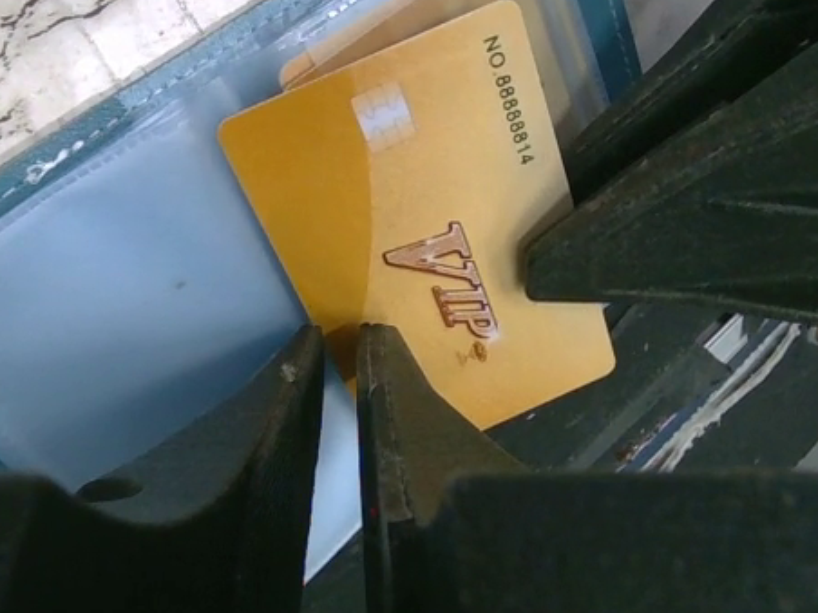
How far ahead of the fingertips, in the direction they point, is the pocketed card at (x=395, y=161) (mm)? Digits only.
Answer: 17
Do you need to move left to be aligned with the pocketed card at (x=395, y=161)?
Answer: no
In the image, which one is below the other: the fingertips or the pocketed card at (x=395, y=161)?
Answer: the fingertips
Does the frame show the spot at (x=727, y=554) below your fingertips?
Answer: yes
